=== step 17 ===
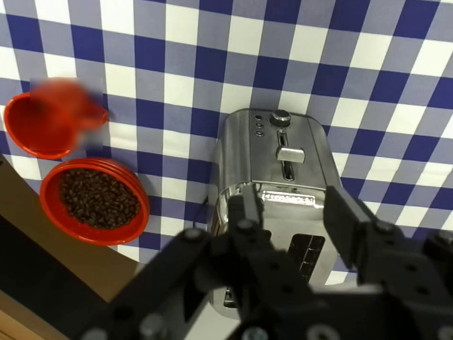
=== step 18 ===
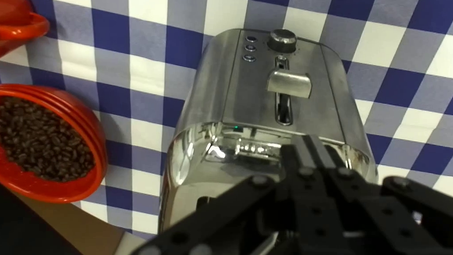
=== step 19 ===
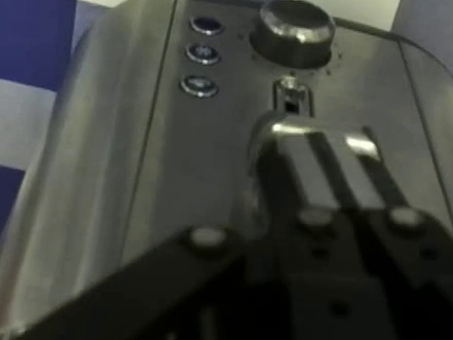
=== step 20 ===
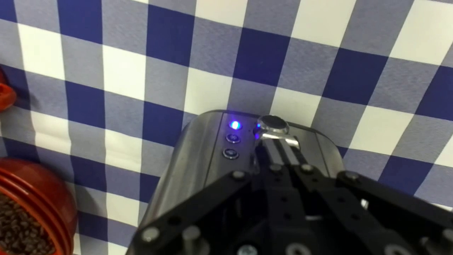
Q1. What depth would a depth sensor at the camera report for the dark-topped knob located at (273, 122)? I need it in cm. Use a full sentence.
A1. The z-distance from the camera to the dark-topped knob located at (273, 122) is 19.5 centimeters.

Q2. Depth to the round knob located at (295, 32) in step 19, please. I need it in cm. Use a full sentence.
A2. The camera sees the round knob located at (295, 32) in step 19 at a depth of 23.3 centimeters.

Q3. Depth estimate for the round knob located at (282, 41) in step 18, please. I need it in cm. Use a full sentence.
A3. Seen from the camera, the round knob located at (282, 41) in step 18 lies at a depth of 28.4 centimeters.

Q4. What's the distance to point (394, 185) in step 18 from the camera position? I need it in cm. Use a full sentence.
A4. From the lens, point (394, 185) in step 18 is about 11.7 centimeters away.

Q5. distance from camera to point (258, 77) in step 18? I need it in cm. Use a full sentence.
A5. The estimated depth of point (258, 77) in step 18 from the camera is 25.5 centimeters.

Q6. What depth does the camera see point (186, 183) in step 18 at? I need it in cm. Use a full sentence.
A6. The photo places point (186, 183) in step 18 at a depth of 21.4 centimeters.

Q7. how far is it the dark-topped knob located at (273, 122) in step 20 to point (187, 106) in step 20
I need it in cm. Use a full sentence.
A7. The vector from the dark-topped knob located at (273, 122) in step 20 to point (187, 106) in step 20 has a length of 9.5 centimeters.

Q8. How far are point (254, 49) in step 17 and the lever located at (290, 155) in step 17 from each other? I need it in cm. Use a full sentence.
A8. The Euclidean distance from point (254, 49) in step 17 to the lever located at (290, 155) in step 17 measures 16.6 centimeters.

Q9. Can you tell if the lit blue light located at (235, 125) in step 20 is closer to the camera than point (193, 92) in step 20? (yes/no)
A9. Yes

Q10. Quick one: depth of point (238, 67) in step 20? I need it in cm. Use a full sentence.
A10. By my estimate, point (238, 67) in step 20 is 23.0 centimeters from the camera.

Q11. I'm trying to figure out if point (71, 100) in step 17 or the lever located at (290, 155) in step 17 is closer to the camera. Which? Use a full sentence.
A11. Between point (71, 100) in step 17 and the lever located at (290, 155) in step 17, the lens is nearest to the lever located at (290, 155) in step 17.

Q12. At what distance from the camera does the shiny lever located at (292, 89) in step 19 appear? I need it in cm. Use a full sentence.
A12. The estimated depth of the shiny lever located at (292, 89) in step 19 from the camera is 22.8 centimeters.

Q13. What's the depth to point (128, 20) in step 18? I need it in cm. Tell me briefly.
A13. The depth of point (128, 20) in step 18 is 35.3 centimeters.

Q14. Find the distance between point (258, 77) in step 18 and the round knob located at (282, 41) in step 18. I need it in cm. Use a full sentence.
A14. Going straight from point (258, 77) in step 18 to the round knob located at (282, 41) in step 18 covers 5.2 centimeters.

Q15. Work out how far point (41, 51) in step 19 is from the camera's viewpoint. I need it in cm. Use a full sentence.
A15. The z-distance from the camera to point (41, 51) in step 19 is 30.3 centimeters.

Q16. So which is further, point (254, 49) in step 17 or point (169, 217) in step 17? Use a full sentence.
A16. Out of point (254, 49) in step 17 and point (169, 217) in step 17, the one further from the camera is point (169, 217) in step 17.

